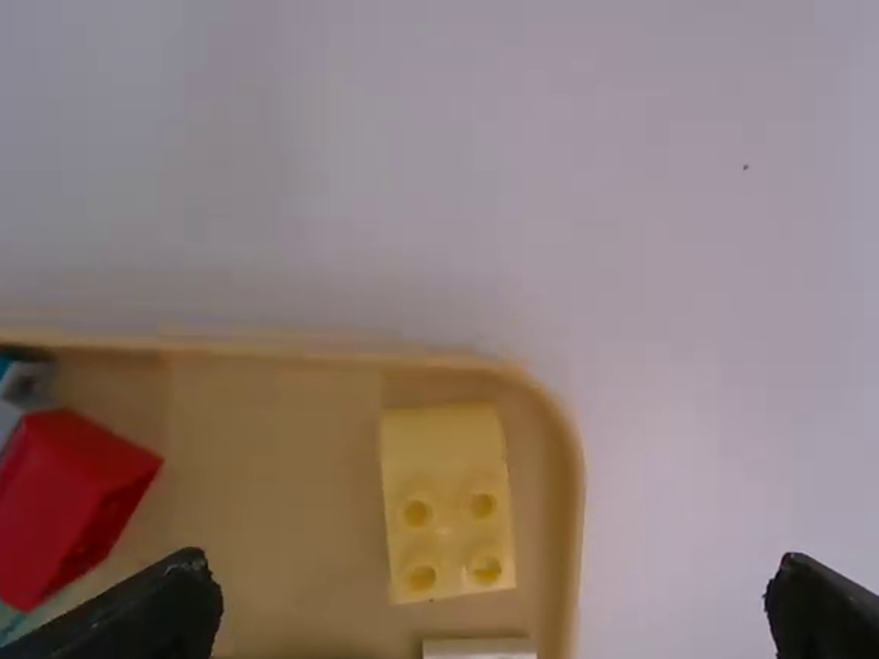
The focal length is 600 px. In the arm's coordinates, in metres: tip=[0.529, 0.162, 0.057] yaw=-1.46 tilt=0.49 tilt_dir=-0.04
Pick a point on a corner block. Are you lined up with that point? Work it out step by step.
Corner block: pixel (448, 509)
Spot straight below the gripper: (472, 510)
Error right in the picture ≈ -0.006 m
Error up in the picture ≈ 0.000 m
Picture right, in the arm's axes = (cos(yaw), sin(yaw)) = (cos(-1.46), sin(-1.46)) = (0.111, -0.994)
Picture up, in the arm's axes = (-sin(yaw), cos(yaw)) = (0.994, 0.111)
Move = error right × picture right + error up × picture up = -0.006 × (0.111, -0.994) + 0.000 × (0.994, 0.111) = (-0.001, 0.006) m
Goal = tip + move = (0.529, 0.162) + (-0.001, 0.006) = (0.528, 0.168) m
Length of the move = √((-0.001)² + 0.006²) = 0.006 m
Lined up (within 0.02 m)? 0.006 < 0.02, so yes
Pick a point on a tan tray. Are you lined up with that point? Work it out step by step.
Tan tray: pixel (562, 486)
Spot straight below the gripper: (472, 510)
Error right in the picture ≈ 0.027 m
Error up in the picture ≈ 0.002 m
Picture right, in the arm's axes = (cos(yaw), sin(yaw)) = (cos(-1.46), sin(-1.46)) = (0.111, -0.994)
Picture up, in the arm's axes = (-sin(yaw), cos(yaw)) = (0.994, 0.111)
Move = error right × picture right + error up × picture up = 0.027 × (0.111, -0.994) + 0.002 × (0.994, 0.111) = (0.005, -0.027) m
Goal = tip + move = (0.529, 0.162) + (0.005, -0.027) = (0.534, 0.135) m
Length of the move = √(0.005² + (-0.027)²) = 0.027 m
Lined up (within 0.02 m)? 0.027 ≥ 0.02, so no
